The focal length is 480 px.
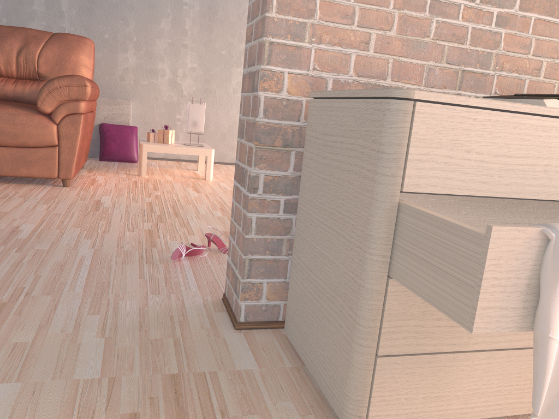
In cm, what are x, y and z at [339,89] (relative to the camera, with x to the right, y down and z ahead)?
(15, -30, 119)

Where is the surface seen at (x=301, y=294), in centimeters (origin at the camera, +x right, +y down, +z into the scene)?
(5, 20, 111)

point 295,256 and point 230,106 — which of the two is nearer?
point 295,256

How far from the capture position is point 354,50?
3.86 ft

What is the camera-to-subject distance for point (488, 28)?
4.15 feet

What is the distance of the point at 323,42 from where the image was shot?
45.4 inches

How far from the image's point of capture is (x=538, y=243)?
1.99 ft

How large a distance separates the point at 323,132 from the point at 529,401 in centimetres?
68

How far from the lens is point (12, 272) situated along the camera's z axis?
1.48m

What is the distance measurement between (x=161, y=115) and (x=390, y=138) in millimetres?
4101

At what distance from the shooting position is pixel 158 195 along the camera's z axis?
2925 mm

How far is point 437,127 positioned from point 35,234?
1654 millimetres

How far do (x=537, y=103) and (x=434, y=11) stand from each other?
1.35 ft

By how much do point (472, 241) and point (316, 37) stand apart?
712mm

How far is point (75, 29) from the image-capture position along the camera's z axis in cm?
422

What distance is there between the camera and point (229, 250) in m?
1.39

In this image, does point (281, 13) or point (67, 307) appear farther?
point (67, 307)

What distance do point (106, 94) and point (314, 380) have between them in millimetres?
4007

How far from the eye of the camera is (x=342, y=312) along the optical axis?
0.89m

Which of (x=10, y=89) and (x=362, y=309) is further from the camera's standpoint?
(x=10, y=89)

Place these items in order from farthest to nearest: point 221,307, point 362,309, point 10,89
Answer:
point 10,89, point 221,307, point 362,309

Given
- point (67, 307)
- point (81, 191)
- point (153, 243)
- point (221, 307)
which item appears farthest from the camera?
point (81, 191)

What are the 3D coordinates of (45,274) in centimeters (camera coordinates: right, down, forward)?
(-72, 20, 148)
